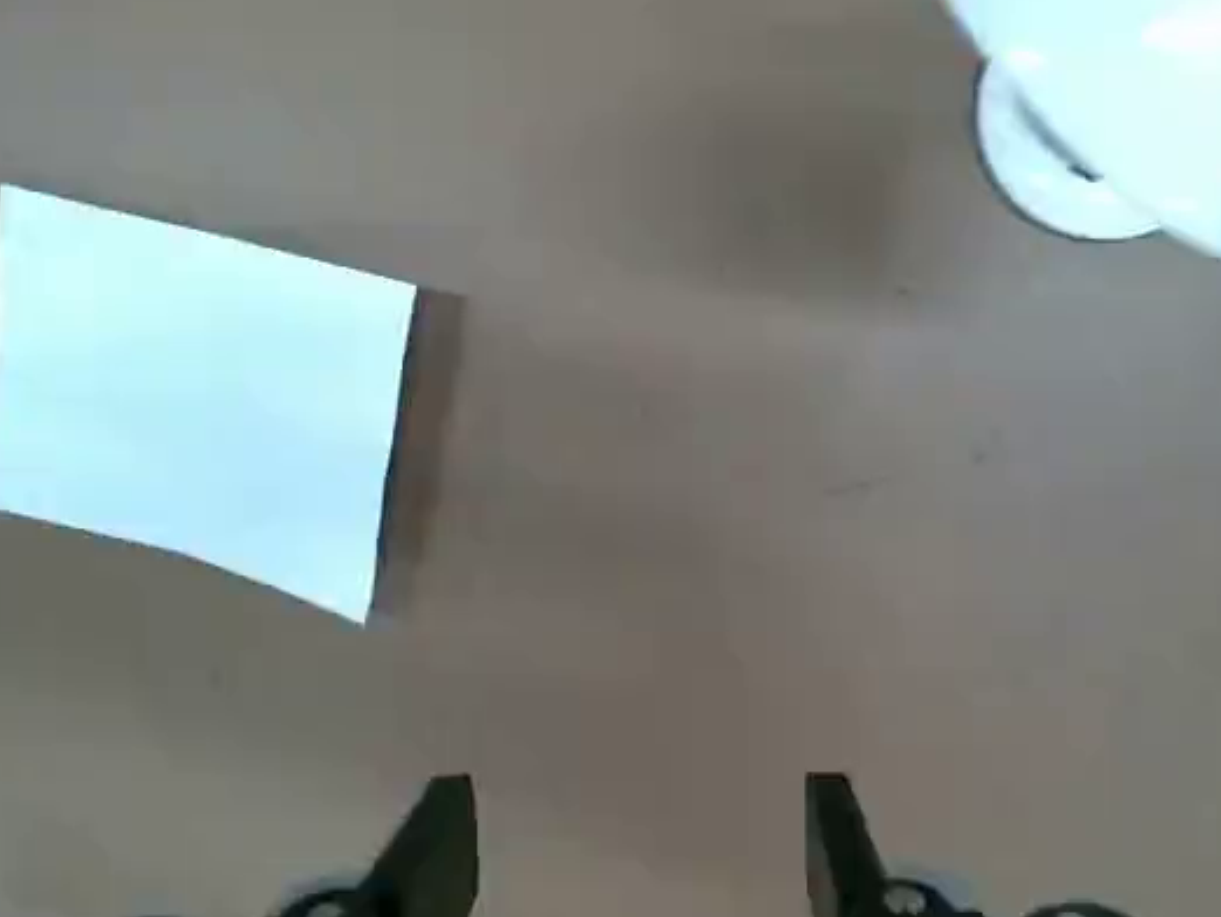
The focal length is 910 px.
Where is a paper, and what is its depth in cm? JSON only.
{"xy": [190, 389], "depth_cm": 57.1}
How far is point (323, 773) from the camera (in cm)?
60.6
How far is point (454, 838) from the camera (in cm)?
13.5
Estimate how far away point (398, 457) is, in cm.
56.4
